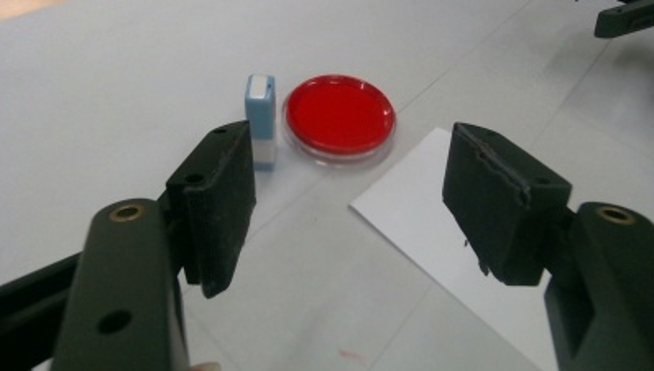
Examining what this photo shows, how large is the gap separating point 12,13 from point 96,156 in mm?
194

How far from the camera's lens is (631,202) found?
0.795ft

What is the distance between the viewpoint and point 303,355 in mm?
170

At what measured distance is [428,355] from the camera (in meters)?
0.17

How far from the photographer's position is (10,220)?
0.19 m

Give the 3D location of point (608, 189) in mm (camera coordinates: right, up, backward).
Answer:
(197, -3, -247)

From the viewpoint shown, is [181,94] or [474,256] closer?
[474,256]

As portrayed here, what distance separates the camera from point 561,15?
387 millimetres

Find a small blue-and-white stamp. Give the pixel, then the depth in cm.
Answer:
(260, 120), 19.3 cm

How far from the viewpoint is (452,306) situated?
0.19 m

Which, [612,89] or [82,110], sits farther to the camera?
[612,89]

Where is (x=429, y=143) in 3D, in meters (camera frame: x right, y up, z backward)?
(0.074, 0.030, -0.256)

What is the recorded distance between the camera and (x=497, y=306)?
192mm

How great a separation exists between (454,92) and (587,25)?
22.1cm

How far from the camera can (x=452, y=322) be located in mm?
186

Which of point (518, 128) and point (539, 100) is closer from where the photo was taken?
point (518, 128)

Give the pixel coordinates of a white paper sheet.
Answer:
[439,207]

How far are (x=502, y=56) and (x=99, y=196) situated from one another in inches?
13.56

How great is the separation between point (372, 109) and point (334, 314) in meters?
0.14
